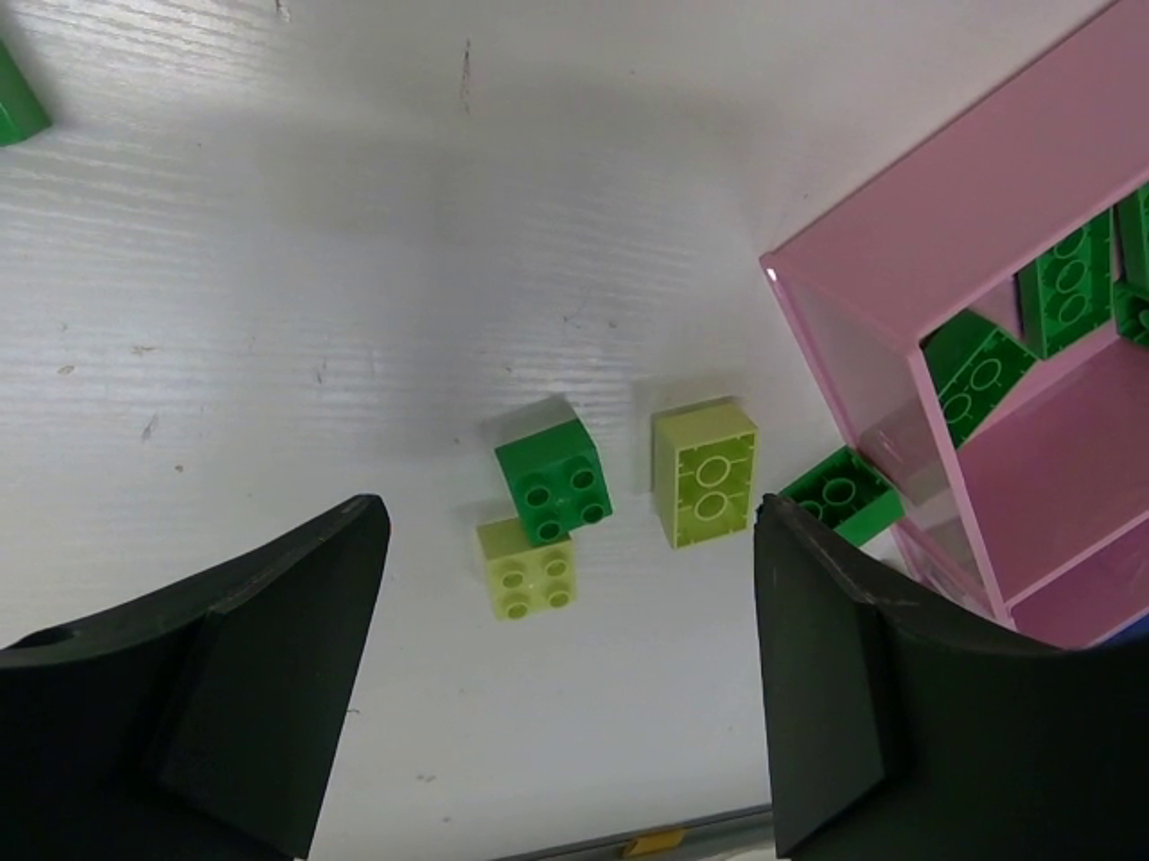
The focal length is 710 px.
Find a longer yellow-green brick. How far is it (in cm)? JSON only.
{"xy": [708, 443], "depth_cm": 24.3}
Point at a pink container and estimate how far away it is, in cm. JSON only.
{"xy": [1027, 521], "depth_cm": 27.9}
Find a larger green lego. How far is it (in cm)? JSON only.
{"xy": [1067, 286], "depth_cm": 26.5}
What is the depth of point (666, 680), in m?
0.34
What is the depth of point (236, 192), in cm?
17.8
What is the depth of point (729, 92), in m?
0.20
